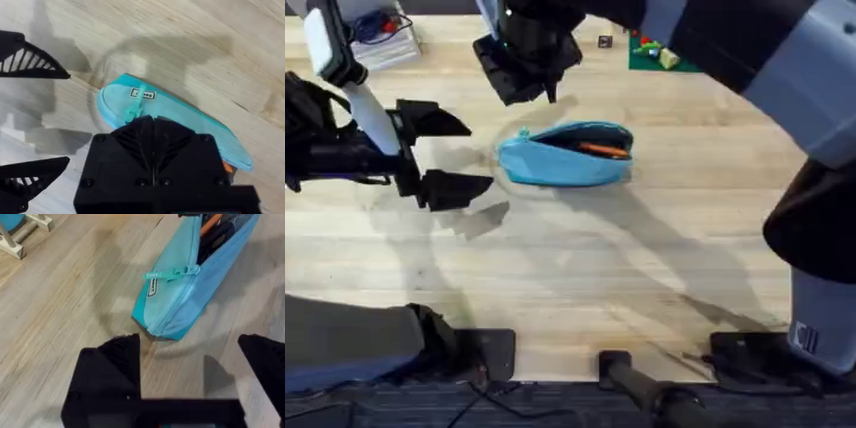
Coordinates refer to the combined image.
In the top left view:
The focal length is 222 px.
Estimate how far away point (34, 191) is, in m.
0.234
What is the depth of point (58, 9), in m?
0.321
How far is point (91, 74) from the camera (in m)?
0.339
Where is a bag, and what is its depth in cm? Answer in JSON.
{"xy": [121, 99], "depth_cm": 28.5}
